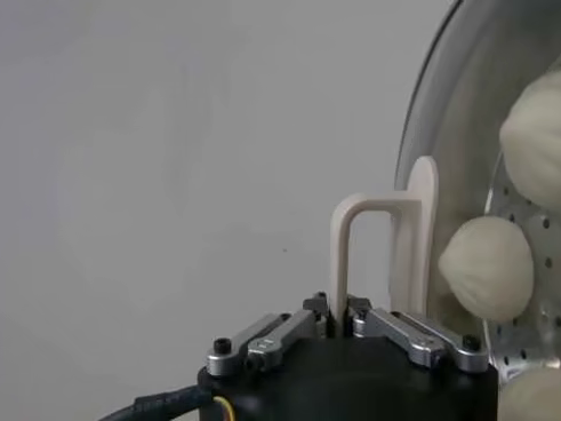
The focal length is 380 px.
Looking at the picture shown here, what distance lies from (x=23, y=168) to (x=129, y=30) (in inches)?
9.12

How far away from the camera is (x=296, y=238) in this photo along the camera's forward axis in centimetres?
52.4

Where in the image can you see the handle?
(355, 243)

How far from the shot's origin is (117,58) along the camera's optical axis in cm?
48.7

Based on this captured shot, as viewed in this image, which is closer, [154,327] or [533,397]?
[533,397]

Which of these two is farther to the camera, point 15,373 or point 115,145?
point 15,373

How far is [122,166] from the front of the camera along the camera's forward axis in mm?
512

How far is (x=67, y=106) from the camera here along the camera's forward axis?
0.51 m

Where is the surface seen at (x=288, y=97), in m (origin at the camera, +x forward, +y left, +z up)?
(0.488, -0.011, 0.145)

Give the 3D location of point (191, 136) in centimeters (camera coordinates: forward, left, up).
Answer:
(49.8, 11.4, 9.5)

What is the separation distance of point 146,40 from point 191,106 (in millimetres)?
93

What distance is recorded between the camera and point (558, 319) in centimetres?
21.4

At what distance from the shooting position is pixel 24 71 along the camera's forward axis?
19.70 inches

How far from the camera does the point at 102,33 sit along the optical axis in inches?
19.03

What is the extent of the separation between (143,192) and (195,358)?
25.5 cm

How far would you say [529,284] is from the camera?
23.0cm

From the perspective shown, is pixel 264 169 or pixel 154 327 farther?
pixel 154 327

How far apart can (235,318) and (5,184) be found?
0.36m
